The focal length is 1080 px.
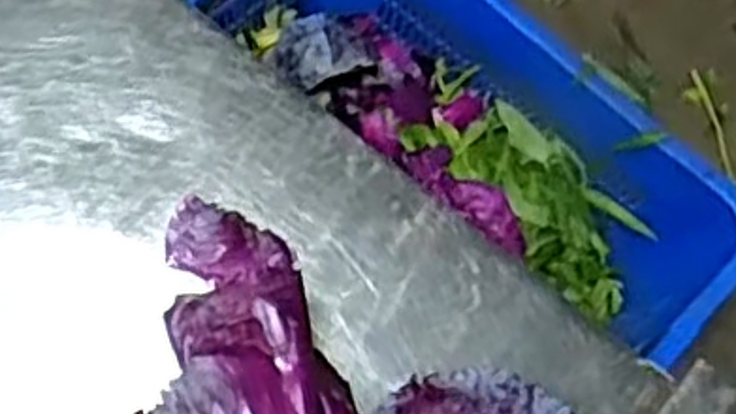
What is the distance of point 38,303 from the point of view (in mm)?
477

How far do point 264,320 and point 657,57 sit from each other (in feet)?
3.58

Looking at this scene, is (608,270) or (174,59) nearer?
(174,59)

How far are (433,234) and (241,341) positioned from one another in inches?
4.44

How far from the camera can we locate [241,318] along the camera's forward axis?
44.0 cm

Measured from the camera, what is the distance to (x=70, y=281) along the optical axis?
0.48 meters

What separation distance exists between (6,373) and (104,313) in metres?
0.05

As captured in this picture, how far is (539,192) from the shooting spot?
114.5cm

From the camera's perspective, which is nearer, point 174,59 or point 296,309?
point 296,309

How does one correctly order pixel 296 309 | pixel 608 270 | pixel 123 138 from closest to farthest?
pixel 296 309 < pixel 123 138 < pixel 608 270

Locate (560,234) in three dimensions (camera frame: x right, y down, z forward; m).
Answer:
(0.202, 0.031, 1.183)

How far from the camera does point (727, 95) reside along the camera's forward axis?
1.38m

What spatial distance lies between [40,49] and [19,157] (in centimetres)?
5.6

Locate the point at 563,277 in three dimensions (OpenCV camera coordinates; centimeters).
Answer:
(21.1, 7.9, 121.2)

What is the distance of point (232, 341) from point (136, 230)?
80 millimetres

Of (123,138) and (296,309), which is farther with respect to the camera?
(123,138)

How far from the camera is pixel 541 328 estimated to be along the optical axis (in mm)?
498

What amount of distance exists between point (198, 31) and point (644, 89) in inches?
37.42

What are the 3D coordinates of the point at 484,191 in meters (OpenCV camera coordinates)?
(0.113, -0.015, 1.089)

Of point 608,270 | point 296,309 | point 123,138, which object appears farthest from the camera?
point 608,270

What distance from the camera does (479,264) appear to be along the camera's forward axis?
1.654 ft

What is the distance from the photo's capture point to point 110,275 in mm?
481

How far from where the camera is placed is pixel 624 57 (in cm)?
137.4
